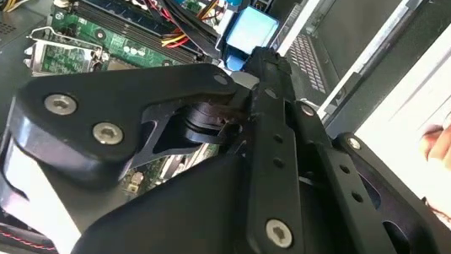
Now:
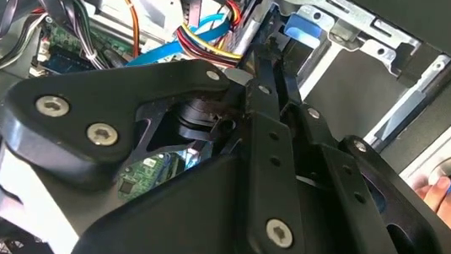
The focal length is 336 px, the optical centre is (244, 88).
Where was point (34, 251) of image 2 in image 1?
hidden
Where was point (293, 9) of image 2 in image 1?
out of view
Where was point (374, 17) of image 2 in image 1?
out of view
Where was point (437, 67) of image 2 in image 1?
out of view
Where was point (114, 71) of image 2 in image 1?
on the gripper
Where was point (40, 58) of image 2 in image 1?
out of view
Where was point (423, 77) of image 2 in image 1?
out of view
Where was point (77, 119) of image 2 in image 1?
on the gripper
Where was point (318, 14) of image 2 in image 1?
out of view
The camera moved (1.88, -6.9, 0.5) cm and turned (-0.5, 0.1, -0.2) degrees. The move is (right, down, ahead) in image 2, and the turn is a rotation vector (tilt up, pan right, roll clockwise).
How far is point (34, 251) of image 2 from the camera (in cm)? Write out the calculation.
In image 1: hidden, so can't triangulate
Depth by eye ≈ 34.4 cm
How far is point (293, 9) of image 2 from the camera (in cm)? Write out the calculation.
In image 1: out of view, so can't triangulate
Depth by eye ≈ 14.9 cm
